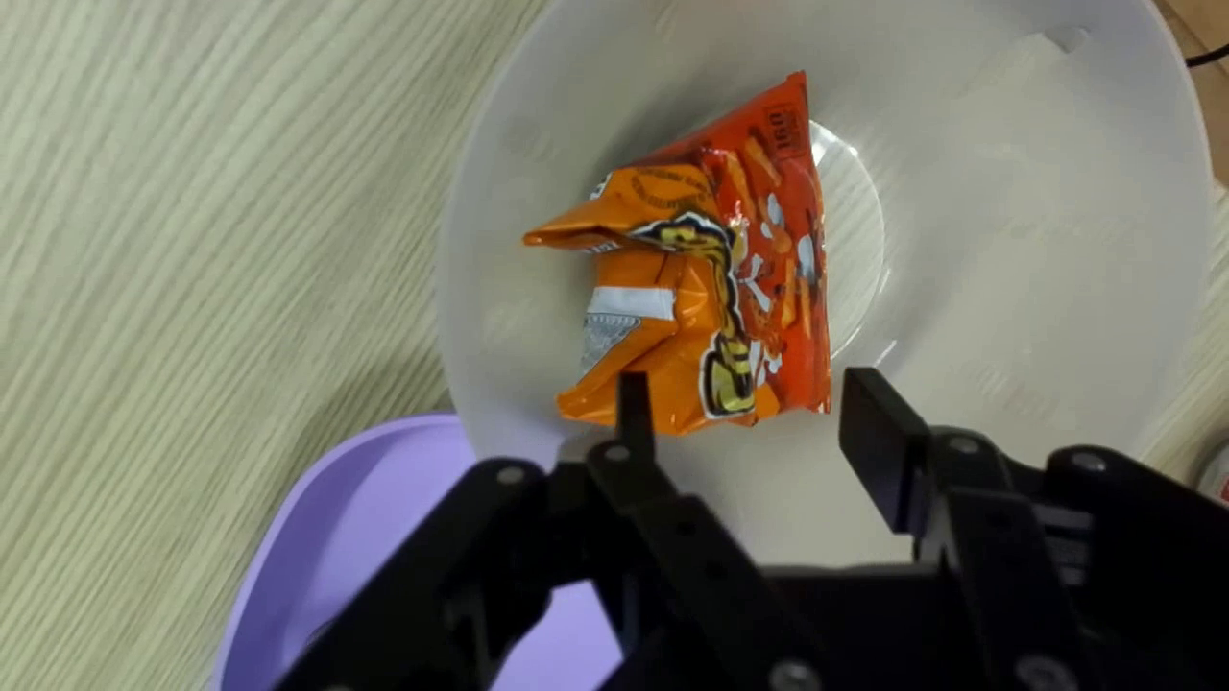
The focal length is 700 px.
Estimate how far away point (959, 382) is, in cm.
26.4
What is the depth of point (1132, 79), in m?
0.184
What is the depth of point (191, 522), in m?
0.266
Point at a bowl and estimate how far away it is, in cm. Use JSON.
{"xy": [1037, 289], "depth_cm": 24.0}
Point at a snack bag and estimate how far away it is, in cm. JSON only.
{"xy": [706, 279], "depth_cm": 20.8}
